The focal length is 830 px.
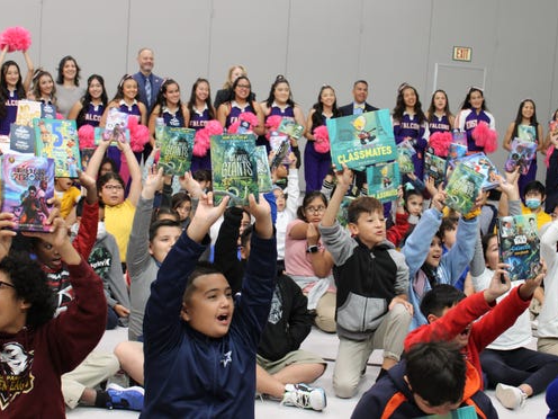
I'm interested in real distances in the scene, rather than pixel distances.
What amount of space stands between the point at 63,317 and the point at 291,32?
10.2 metres

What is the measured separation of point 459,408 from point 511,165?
4072 millimetres

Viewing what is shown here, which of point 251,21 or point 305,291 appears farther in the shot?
point 251,21

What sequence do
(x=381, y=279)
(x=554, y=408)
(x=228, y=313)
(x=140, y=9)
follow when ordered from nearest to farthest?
(x=228, y=313) < (x=554, y=408) < (x=381, y=279) < (x=140, y=9)

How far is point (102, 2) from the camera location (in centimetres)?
1123

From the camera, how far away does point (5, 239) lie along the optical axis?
2326 millimetres

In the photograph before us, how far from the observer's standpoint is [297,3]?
481 inches

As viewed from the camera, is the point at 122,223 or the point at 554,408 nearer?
the point at 554,408

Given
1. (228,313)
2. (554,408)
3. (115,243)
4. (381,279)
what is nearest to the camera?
(228,313)

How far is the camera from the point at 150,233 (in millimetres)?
4246

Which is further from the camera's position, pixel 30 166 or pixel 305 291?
pixel 305 291

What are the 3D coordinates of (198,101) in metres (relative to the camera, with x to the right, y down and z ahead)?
(-0.86, -1.15, 8.83)

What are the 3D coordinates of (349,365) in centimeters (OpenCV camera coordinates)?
(40, 88, 464)

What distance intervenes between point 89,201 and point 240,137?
29.2 inches

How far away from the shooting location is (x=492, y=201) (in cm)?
1012

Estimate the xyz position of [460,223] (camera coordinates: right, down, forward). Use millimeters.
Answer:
(1029, 80, 4676)

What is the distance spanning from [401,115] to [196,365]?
7.52 meters

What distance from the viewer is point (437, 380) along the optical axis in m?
2.49

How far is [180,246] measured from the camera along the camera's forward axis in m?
2.45

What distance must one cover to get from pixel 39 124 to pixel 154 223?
825 millimetres

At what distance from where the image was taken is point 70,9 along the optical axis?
11063mm

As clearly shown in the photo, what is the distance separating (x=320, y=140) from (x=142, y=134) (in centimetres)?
200

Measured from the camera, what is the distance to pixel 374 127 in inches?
188
